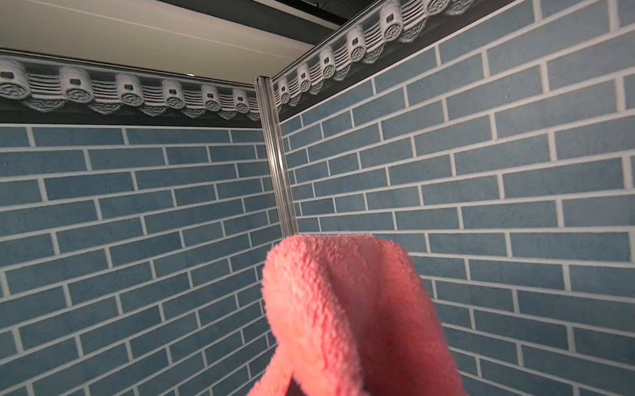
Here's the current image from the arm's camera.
Relative to the camera, point <299, 198> sits at a depth of 752 mm.
Of point <248, 291> and point <496, 370>, the one farther from the camera is point <248, 291>.
From where the picture was taken, point <436, 218> is about 491 mm away.
The z-distance from the camera to point <228, 347> is 638 mm.
Point <436, 218> and point <228, 347> are 527 mm apart.
Measured from the camera, point <158, 306> is 548 mm away.
The camera depth at point <485, 367> is 469 mm.
